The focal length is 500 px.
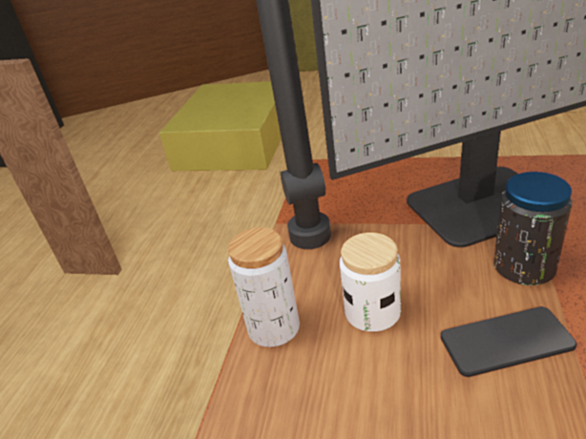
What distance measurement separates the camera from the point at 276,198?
7.602ft

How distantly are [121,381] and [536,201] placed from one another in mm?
1380

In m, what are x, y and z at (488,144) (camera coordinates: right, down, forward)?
(0.315, -0.121, 0.799)

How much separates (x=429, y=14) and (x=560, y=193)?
0.927ft

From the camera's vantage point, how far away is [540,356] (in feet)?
1.929

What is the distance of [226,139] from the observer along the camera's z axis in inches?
98.08

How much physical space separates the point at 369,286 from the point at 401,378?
11.6 centimetres

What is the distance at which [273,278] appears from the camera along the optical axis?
0.598m

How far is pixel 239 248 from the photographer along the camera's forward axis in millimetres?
601

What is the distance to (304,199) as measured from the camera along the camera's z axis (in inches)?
30.76

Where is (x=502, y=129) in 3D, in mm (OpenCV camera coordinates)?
(331, -142, 779)

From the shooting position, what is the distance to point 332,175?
72.1 centimetres

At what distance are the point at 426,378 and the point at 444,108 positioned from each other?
0.380 m

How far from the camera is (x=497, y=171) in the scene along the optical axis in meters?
0.922

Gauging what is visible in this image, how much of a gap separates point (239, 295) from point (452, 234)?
36.8 cm

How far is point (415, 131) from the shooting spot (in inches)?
28.63

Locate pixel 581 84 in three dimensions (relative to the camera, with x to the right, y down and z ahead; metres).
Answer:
(0.461, -0.215, 0.783)
